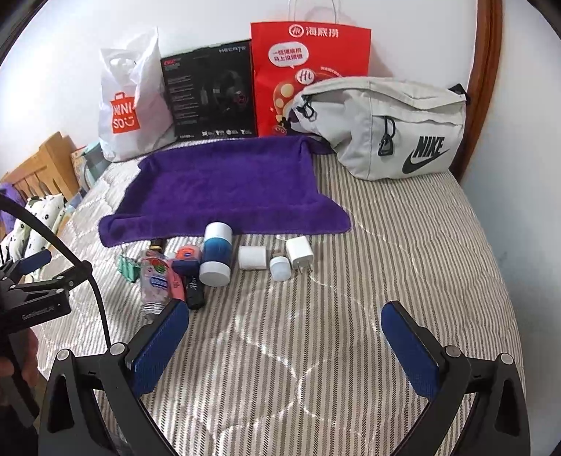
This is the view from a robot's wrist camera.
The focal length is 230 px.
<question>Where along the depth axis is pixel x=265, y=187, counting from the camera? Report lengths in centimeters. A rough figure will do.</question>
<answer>I'd estimate 37 centimeters.</answer>
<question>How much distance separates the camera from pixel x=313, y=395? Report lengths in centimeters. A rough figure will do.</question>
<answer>17 centimeters, roughly.</answer>
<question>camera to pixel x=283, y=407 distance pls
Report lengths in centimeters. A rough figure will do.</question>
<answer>Pixel x=283, y=407 sits about 17 centimeters away.</answer>
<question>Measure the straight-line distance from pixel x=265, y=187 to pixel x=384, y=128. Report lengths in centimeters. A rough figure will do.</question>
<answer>It's about 22 centimeters.</answer>
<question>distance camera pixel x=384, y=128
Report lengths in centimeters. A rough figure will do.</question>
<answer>31 centimeters from the camera.</answer>
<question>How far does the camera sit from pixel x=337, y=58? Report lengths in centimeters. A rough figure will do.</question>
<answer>Estimated at 33 centimeters.</answer>
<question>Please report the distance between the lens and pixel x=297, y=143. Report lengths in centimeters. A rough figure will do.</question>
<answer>Somewhere near 41 centimeters.</answer>
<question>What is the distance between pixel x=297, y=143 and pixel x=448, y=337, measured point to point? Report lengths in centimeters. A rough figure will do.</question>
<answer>~41 centimeters</answer>
